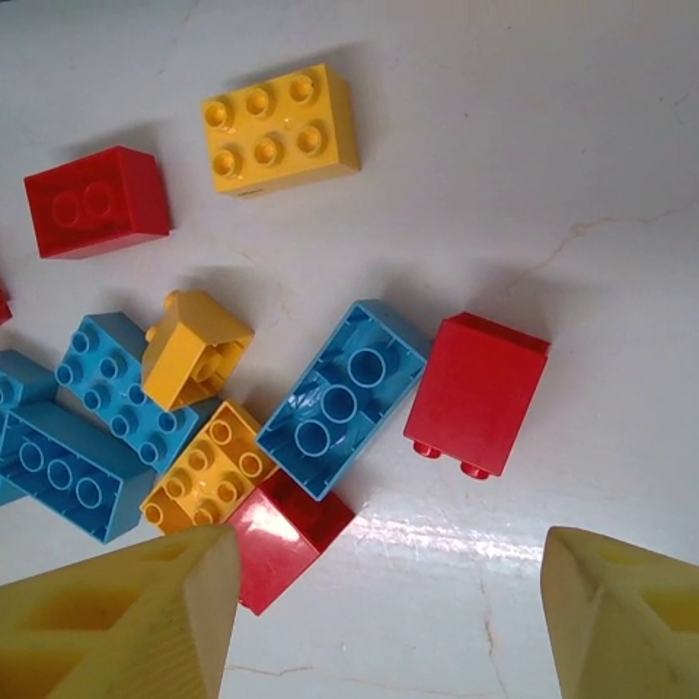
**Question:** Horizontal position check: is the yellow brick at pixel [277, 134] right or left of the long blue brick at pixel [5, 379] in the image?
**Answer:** Right.

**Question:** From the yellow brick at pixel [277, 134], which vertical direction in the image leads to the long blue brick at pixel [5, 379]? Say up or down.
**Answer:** Down.

